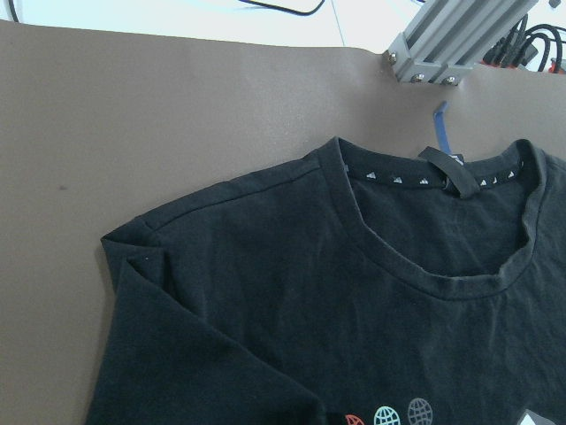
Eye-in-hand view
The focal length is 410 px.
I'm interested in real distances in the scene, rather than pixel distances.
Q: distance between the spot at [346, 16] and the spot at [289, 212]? Straight-line distance, the spot at [346, 16] to the spot at [289, 212]: 35.7 centimeters.
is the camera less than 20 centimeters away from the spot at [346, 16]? No.
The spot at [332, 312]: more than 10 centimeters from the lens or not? Yes.
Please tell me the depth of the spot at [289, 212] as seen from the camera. As far as I can tell, the spot at [289, 212] is 26.8 centimeters from the camera.
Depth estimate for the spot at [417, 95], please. From where the picture was taken, the spot at [417, 95] is about 34.6 centimeters away.
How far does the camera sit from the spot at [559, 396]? The estimated depth of the spot at [559, 396] from the camera is 28.1 centimeters.
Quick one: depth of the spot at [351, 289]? The spot at [351, 289] appears at a camera distance of 26.1 centimeters.
